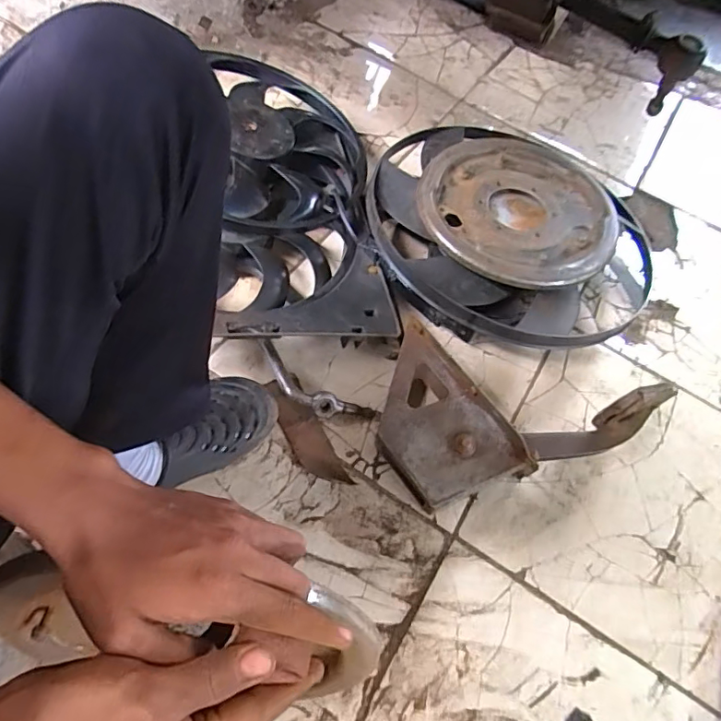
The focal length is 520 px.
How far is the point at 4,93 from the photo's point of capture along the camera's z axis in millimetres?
289

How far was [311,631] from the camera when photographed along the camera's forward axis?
303 millimetres

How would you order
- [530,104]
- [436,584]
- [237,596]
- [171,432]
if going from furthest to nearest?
[530,104] → [436,584] → [171,432] → [237,596]

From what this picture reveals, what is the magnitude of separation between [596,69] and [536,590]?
1.033 meters

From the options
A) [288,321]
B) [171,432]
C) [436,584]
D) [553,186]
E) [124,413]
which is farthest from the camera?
[553,186]

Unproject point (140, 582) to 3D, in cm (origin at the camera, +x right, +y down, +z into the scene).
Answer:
(-11.5, 11.6, 27.2)

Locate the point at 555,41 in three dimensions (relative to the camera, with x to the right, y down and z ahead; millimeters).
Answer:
(415, -678, 1094)

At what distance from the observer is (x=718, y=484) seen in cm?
69.3

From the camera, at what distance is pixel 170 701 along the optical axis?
0.244 meters

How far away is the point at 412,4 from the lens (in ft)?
3.615

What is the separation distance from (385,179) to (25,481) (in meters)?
0.644

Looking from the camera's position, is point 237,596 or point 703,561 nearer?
point 237,596

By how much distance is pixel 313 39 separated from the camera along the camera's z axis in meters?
1.039

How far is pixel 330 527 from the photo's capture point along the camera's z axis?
630 mm

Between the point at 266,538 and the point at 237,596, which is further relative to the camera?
the point at 266,538

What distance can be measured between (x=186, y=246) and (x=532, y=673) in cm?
56.6

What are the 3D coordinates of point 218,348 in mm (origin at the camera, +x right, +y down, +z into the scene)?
(-199, -18, 727)

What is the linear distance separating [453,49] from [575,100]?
0.272 m

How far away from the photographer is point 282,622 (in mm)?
293

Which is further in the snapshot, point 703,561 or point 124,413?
point 703,561

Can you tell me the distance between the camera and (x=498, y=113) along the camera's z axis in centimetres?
99.9

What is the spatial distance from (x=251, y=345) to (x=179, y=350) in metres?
0.261

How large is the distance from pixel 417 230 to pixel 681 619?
0.599m
